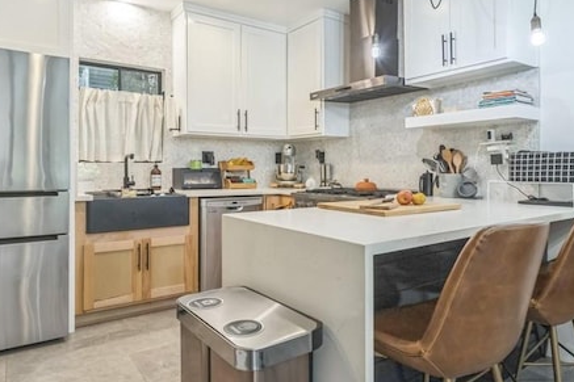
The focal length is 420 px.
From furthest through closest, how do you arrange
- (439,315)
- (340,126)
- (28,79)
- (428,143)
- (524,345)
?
(340,126) → (428,143) → (28,79) → (524,345) → (439,315)

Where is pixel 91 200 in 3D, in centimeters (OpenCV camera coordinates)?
(-138, 6, 299)

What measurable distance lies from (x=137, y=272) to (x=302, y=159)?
217cm

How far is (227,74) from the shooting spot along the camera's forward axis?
391 cm

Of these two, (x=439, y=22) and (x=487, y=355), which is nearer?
(x=487, y=355)

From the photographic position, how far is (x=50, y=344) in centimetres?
280

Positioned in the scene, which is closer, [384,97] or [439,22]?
[439,22]

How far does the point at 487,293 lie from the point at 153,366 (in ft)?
6.56

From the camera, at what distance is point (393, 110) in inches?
141

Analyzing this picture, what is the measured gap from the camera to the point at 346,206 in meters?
2.03

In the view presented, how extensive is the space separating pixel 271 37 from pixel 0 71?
242cm

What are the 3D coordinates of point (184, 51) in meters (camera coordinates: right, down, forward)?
(-0.91, -1.25, 3.68)

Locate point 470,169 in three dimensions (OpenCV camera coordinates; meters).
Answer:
(1.30, -0.15, 2.90)

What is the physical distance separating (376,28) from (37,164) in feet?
8.48

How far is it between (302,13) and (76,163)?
2414 millimetres

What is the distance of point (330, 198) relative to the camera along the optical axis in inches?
129

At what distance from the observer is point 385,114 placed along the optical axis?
12.0 feet

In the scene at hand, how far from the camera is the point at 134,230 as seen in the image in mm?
3202

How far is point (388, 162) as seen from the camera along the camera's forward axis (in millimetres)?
3632

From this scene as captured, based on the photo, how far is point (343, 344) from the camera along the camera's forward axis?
4.09 ft

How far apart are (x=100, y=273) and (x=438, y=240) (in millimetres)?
2560

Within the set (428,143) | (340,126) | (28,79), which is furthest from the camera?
(340,126)

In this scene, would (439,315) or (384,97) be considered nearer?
(439,315)
